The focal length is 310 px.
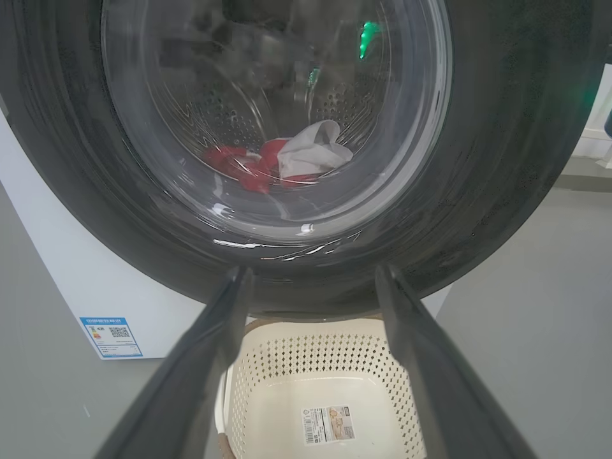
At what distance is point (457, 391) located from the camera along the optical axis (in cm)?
5.9

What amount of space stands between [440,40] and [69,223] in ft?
1.516

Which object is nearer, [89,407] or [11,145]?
[11,145]

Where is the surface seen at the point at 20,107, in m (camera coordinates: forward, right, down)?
(0.260, -0.241, -0.104)

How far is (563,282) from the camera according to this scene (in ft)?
2.763

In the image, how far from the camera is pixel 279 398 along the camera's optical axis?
530mm

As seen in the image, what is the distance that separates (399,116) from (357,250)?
16.6 cm

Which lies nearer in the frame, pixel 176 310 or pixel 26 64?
pixel 26 64

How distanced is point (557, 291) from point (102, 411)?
1091mm

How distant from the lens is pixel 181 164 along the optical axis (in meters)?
0.387

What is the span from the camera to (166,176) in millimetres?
368

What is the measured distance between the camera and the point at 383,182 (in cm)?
38.9

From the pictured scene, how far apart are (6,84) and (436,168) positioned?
15.64 inches

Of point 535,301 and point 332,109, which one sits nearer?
point 332,109

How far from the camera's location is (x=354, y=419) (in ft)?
1.652

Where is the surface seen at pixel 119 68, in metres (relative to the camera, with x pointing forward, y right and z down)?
(0.306, -0.182, -0.157)

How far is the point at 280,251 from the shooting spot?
392 mm
